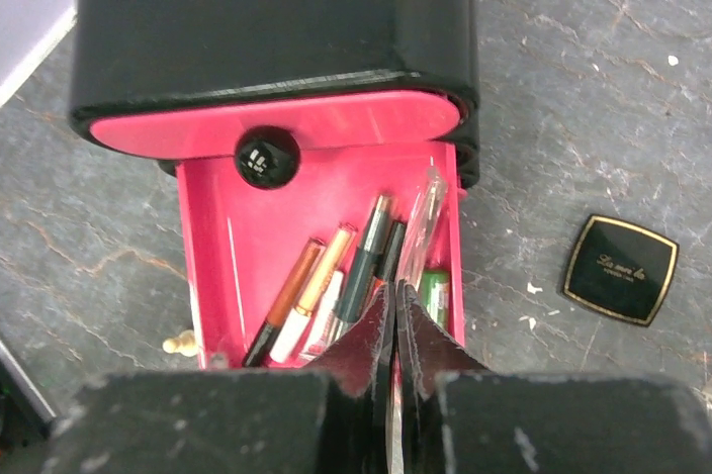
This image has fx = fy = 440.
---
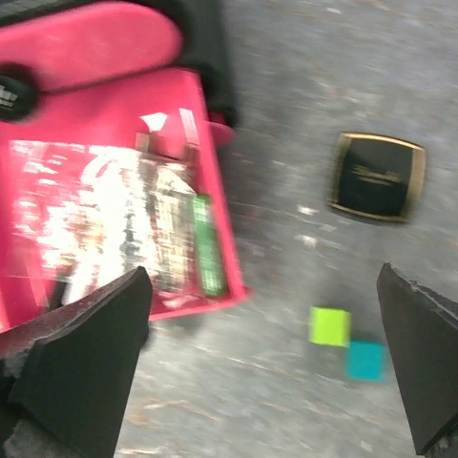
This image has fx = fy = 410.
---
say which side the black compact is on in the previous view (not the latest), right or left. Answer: right
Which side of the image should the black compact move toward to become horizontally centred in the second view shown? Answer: left
